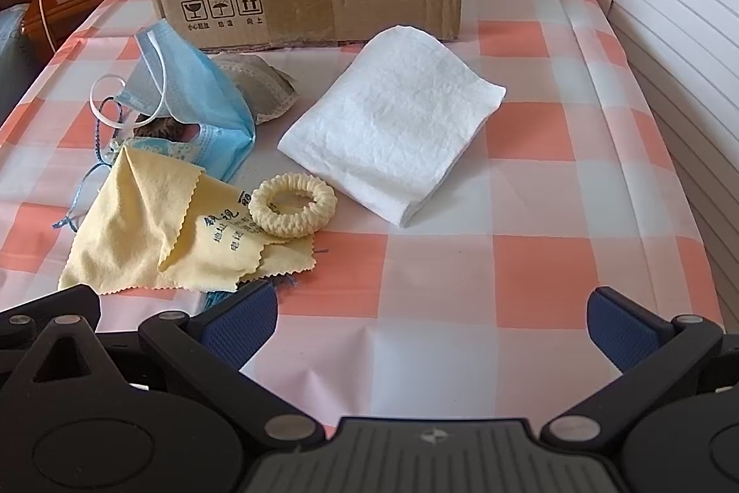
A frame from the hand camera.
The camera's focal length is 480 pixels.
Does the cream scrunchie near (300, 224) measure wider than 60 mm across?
No
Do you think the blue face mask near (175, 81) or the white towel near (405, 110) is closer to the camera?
the blue face mask
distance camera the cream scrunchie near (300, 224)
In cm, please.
It's about 24.7 cm away.
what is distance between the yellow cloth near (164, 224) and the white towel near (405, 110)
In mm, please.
It comes to 156 mm.
